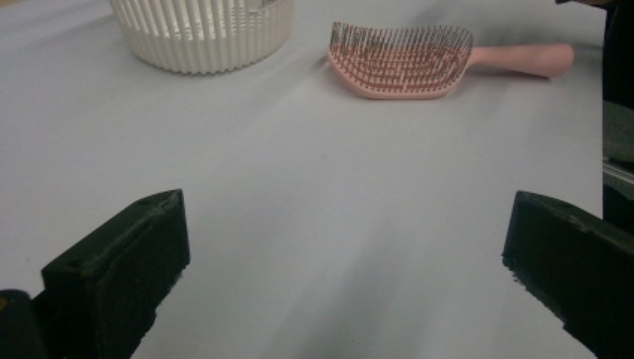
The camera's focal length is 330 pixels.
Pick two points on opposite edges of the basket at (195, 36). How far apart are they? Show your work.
True size ≈ 12.8 cm
Edges: (124, 36), (287, 36)
Apparent size = 287 - 124 = 163 px
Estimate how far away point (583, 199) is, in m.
0.216
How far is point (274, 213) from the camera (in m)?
0.186
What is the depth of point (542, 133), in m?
0.256
